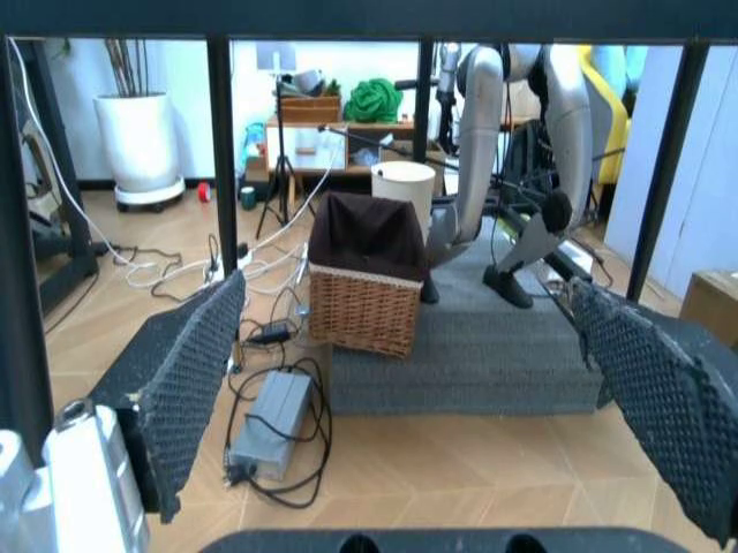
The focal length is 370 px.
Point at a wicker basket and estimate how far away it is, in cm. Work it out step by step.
Position in the image: (362, 310)
Opposite edges: (312, 302), (414, 320)
Size in the image = sqrt((414 - 312)**2 + (320 - 302)**2) = 104 px
Real size ~ 27.6 cm
Distance from the camera = focal length * real size / size in the image = 370 * 27.6 / 104 = 98.2 cm
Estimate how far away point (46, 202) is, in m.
1.888
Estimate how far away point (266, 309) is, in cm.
142.9
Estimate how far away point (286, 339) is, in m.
1.283
